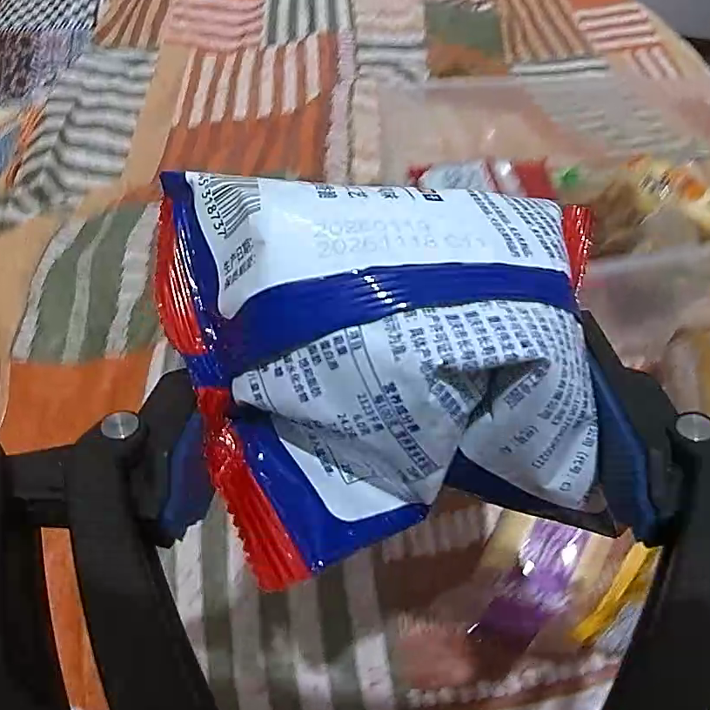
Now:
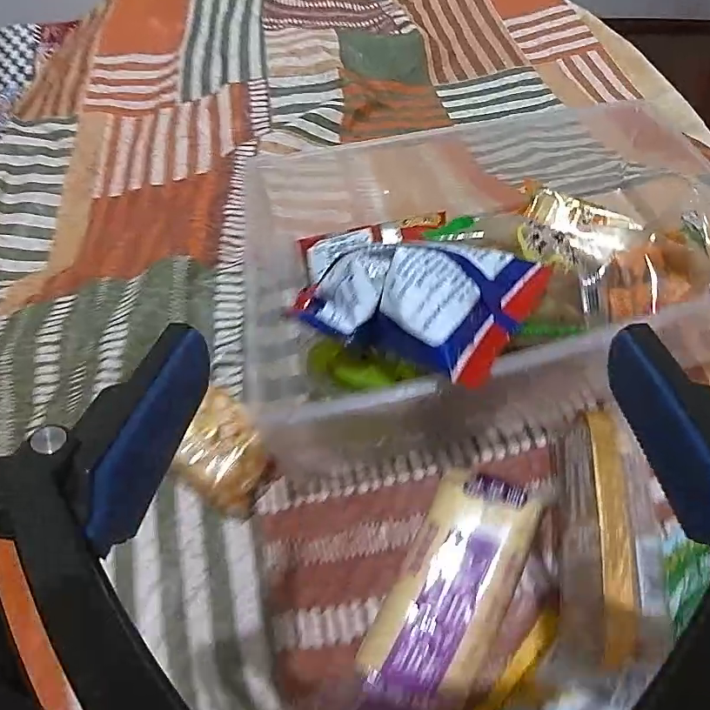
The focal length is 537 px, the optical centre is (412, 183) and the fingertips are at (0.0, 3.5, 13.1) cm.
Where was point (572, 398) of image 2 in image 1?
[669, 321]
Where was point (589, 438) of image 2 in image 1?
[693, 350]
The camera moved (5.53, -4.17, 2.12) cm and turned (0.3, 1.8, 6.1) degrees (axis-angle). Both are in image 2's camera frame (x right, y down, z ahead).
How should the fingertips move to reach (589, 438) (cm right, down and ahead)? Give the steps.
In image 1: (693, 350)
Lens distortion: too large to triangulate
Depth by eye ≈ 19.4 cm
Right of the camera ≈ 7.3 cm
Down from the camera ≈ 10.5 cm
Offset = (right, down, depth) - fingertips = (7.3, 10.5, 19.4) - (0.0, 3.5, 13.1) = (7.3, 7.0, 6.3) cm
Between the fingers? no
